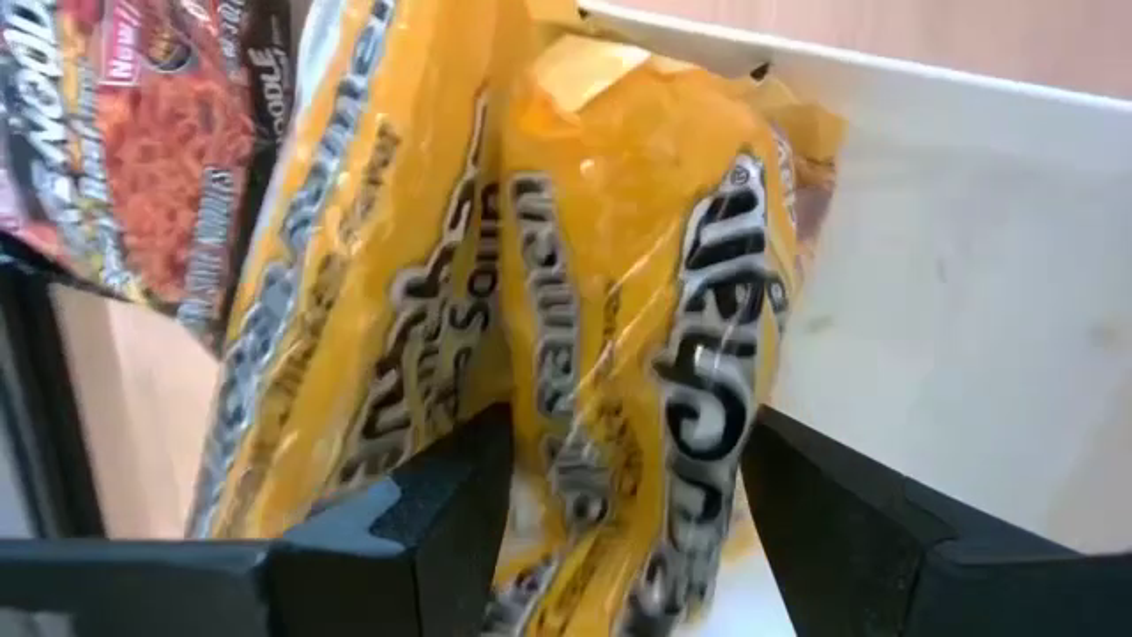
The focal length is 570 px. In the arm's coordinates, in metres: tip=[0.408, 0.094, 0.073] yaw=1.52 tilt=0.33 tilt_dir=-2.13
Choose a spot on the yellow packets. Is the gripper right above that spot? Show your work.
Yellow packets: pixel (584, 337)
Where the gripper would land: (624, 424)
Error right in the image ~ 0.000 m
Error up in the image ~ 0.022 m
Image right, in the arm's axes = (cos(yaw), sin(yaw)) = (cos(1.52), sin(1.52)) = (0.051, 0.999)
Image up, in the arm's axes = (-sin(yaw), cos(yaw)) = (-0.999, 0.051)
Move = error right * image right + error up * image up = 0.000 * (0.051, 0.999) + 0.022 * (-0.999, 0.051) = (-0.022, 0.001) m
New position = tip + move = (0.408, 0.094) + (-0.022, 0.001) = (0.386, 0.095) m
Distance to move = sqrt((-0.022)**2 + 0.001**2) = 0.022 m
Lined up (within 0.02 m)? 0.022 >= 0.02, so no
